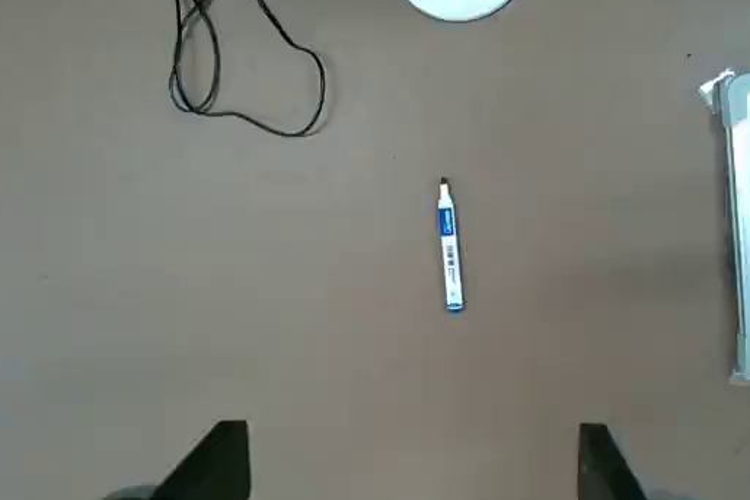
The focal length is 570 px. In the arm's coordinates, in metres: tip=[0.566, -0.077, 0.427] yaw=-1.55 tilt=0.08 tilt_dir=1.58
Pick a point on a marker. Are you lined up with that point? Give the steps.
Marker: pixel (447, 250)
Spot straight below the gripper: (477, 245)
Offset right in the image: about -0.030 m
Offset up in the image: about -0.003 m
Image right, in the arm's axes = (cos(yaw), sin(yaw)) = (cos(-1.55), sin(-1.55)) = (0.021, -1.000)
Image up, in the arm's axes = (-sin(yaw), cos(yaw)) = (1.000, 0.021)
Move = offset right * image right + offset up * image up = -0.030 * (0.021, -1.000) + (-0.003) * (1.000, 0.021) = (-0.004, 0.030) m
Goal = tip + move = (0.566, -0.077) + (-0.004, 0.030) = (0.562, -0.047) m
Distance to move = sqrt((-0.004)^2 + 0.030^2) = 0.030 m
Lined up (within 0.02 m)? 0.030 >= 0.02, so no
